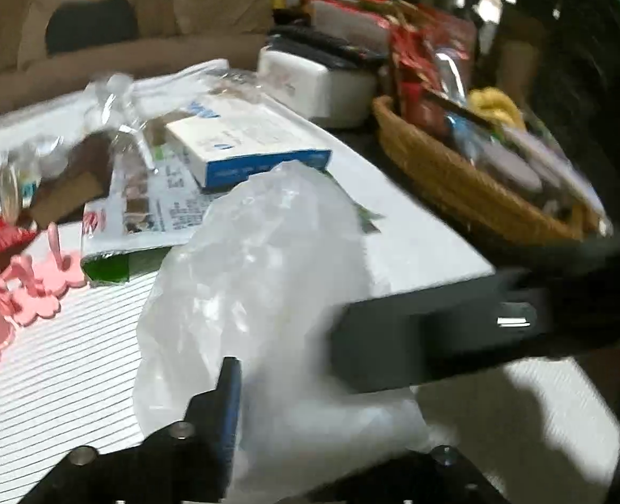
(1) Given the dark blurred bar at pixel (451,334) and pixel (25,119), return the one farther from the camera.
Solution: pixel (25,119)
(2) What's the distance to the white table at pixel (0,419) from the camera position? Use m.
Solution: 0.102
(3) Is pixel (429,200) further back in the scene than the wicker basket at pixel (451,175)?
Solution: yep
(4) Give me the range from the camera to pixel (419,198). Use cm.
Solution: 35.3
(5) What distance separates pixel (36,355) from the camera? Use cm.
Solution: 13.9
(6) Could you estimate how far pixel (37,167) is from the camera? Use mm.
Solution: 190
